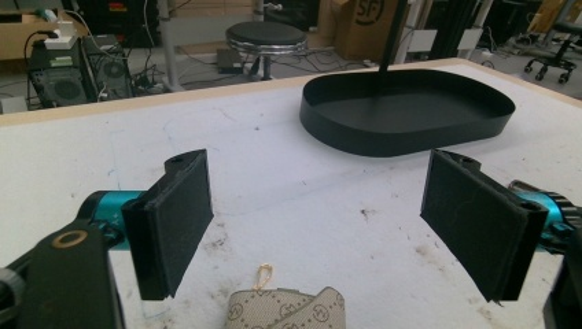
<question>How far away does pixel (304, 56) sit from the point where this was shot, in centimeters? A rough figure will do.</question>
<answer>261 cm.</answer>
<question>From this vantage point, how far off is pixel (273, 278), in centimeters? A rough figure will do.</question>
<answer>19 cm.</answer>
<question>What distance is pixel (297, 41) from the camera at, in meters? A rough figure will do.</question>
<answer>1.12 m.</answer>
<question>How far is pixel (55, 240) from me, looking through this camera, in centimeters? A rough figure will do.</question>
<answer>6 cm.</answer>
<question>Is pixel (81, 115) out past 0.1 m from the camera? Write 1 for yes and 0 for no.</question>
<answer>1</answer>
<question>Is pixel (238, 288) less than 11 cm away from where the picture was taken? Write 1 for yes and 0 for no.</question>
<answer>0</answer>
